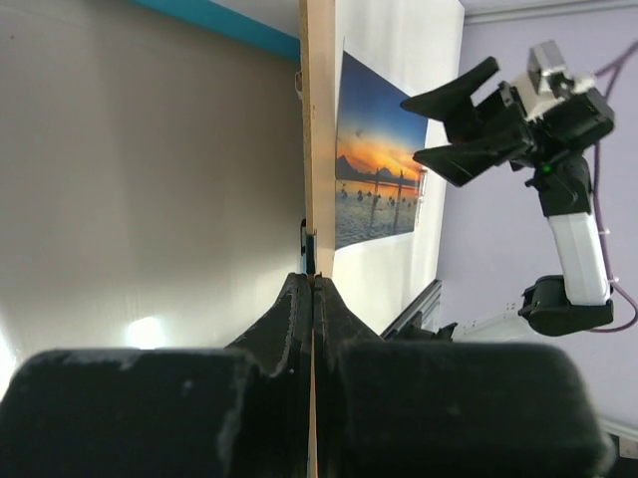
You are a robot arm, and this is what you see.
distance camera point (523, 240)
Answer in m. No need to be exact. Reply in plain English. Along the camera's viewing axis, point (523, 240) is 1.04 metres out.
Please compute the straight-line distance between point (17, 197) and point (454, 153). Answer in m. No need to be exact. Reply in plain English. From point (17, 197) to point (454, 153) it is 0.41 metres.
How much distance separates the camera from point (616, 322)? Answer in m. No need to be exact. Reply in plain English. The distance from the camera to point (616, 322) comes out to 0.96 metres.
Can you tell how far point (415, 189) is from the camera? Answer in m. No need to be exact. Reply in plain English. From the lens, point (415, 189) is about 0.84 metres away.
Can you estimate how far point (415, 189) is from point (523, 240)? Answer in m. No need to be exact. Reply in plain English. distance from point (523, 240) to point (415, 189) is roughly 0.42 metres
